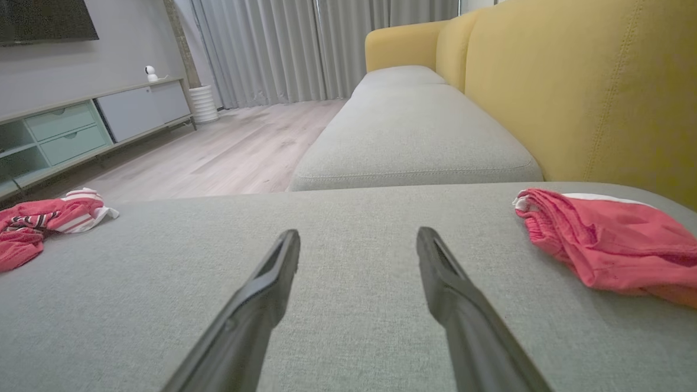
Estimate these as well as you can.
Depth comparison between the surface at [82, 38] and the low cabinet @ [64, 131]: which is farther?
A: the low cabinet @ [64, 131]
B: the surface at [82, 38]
B
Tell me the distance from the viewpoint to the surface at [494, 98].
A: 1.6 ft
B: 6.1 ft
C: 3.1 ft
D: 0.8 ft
C
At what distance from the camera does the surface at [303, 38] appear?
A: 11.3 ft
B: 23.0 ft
A
